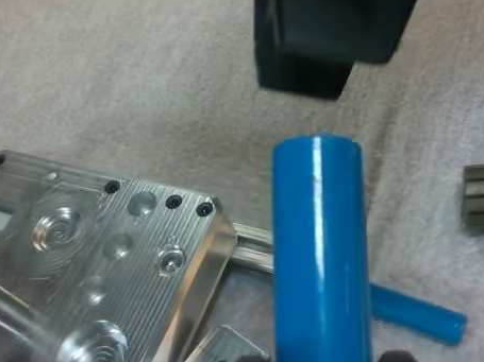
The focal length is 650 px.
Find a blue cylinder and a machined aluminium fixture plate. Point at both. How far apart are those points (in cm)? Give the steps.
Blue cylinder: pixel (444, 325), depth ≈ 36.7 cm
Machined aluminium fixture plate: pixel (82, 273), depth ≈ 38.3 cm
Offset across the image ≈ 21.1 cm
Depth offset = 38.3 - 36.7 = 1.6 cm
Straight-line distance = sqrt(offset across the image^2 + depth offset^2) = sqrt(21.1^2 + 1.6^2) = 21.2 cm
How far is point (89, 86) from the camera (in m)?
0.55
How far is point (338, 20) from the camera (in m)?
0.12
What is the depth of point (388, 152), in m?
0.46
